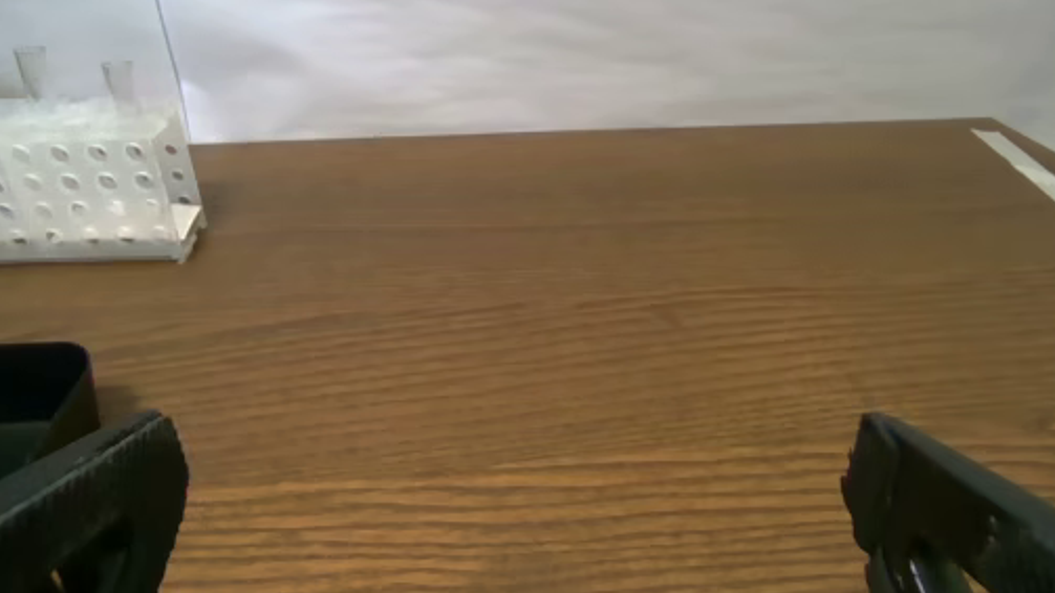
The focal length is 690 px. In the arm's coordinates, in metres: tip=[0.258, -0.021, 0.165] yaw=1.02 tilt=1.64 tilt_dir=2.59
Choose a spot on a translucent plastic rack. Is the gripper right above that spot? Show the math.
Translucent plastic rack: pixel (36, 214)
Where the gripper would land: below the picture
Offset right in the picture ≈ -0.314 m
Offset up in the picture ≈ 0.280 m
Picture right, in the arm's axes = (cos(yaw), sin(yaw)) = (cos(1.02), sin(1.02)) = (0.523, 0.852)
Picture up, in the arm's axes = (-sin(yaw), cos(yaw)) = (-0.852, 0.523)
Move = offset right · picture right + offset up · picture up = -0.314 · (0.523, 0.852) + 0.280 · (-0.852, 0.523) = (-0.403, -0.121) m
New position = tip + move = (0.258, -0.021) + (-0.403, -0.121) = (-0.145, -0.142) m
Distance to move = √((-0.403)² + (-0.121)²) = 0.421 m
Lined up (within 0.02 m)? 0.421 ≥ 0.02, so no
